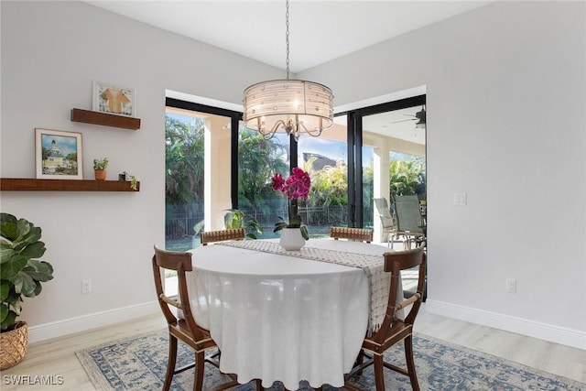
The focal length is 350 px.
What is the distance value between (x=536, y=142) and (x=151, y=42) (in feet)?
11.6

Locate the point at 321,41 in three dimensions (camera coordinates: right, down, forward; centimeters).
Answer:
(31, -164, 379)

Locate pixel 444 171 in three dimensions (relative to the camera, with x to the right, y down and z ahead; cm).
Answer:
(144, -23, 336)

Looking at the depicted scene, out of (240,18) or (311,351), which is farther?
(240,18)

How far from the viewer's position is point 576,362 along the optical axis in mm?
2389

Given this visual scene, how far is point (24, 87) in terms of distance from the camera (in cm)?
274

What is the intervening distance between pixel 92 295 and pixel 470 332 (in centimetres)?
322

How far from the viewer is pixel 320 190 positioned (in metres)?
4.73

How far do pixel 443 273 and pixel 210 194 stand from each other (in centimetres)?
263

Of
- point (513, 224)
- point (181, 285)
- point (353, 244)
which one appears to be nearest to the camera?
point (181, 285)

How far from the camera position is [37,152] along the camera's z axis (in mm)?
2775

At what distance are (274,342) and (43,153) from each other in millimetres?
2423

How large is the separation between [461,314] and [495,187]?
46.8 inches

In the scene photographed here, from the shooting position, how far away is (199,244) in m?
4.09

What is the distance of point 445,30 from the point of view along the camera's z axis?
11.0 ft

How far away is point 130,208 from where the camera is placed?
3.32m

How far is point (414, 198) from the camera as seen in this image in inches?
149

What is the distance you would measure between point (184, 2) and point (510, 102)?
9.41 ft

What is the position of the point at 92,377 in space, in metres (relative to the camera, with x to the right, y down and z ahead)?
(-1.24, 1.13, 2.20)

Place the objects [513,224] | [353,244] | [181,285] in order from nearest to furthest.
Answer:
[181,285], [353,244], [513,224]

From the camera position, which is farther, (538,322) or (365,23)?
(365,23)

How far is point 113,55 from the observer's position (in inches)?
126
